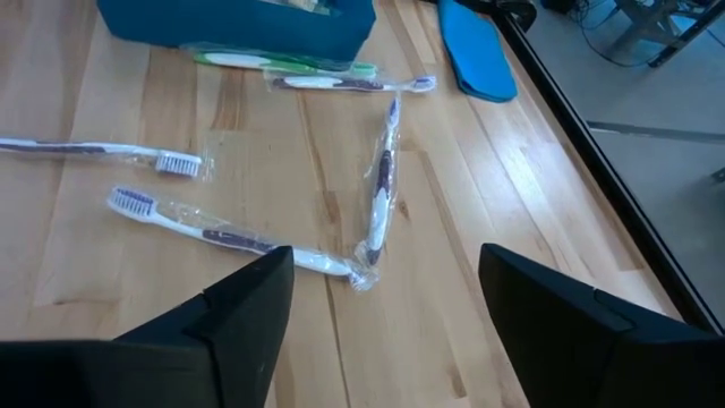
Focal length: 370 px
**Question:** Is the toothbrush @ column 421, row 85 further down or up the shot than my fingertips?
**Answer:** up

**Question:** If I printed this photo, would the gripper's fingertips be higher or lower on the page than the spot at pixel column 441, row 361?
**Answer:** higher

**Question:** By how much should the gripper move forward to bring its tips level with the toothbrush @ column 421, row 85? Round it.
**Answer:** 35 cm

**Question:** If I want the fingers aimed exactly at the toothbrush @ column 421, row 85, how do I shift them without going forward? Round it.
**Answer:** right 6 cm and up 3 cm

